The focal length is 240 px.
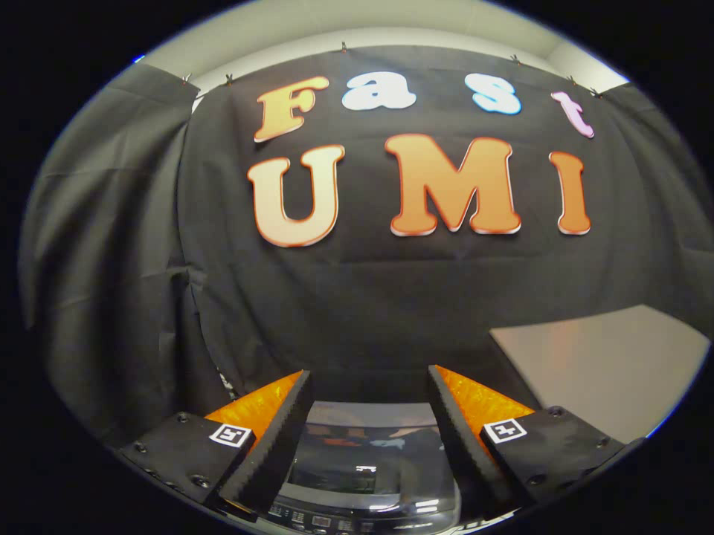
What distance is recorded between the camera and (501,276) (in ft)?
1.888

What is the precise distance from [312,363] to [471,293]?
21.65 inches

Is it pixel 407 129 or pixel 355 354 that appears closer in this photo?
pixel 407 129

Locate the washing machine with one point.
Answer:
[367,476]

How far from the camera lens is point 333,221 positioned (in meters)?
0.624

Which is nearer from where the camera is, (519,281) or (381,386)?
(519,281)

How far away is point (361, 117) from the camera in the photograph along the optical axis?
56.7 centimetres

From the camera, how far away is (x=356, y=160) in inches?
23.18

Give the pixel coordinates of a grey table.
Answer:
(602, 364)

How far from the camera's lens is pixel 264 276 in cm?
69.9

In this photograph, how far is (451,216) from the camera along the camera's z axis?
0.570 m

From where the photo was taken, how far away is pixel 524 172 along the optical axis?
0.512 metres

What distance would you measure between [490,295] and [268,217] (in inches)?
26.92

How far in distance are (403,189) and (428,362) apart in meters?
0.568

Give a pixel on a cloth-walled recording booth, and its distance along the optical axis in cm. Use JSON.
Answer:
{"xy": [370, 296], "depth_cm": 64.1}

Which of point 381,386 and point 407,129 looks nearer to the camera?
point 407,129

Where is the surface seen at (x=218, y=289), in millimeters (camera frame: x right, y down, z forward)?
(-472, 83, 712)

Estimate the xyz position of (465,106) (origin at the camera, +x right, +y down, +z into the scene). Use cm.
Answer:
(31.9, -57.1, 50.7)

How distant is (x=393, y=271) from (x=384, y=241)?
0.094 m

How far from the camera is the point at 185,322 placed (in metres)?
0.634
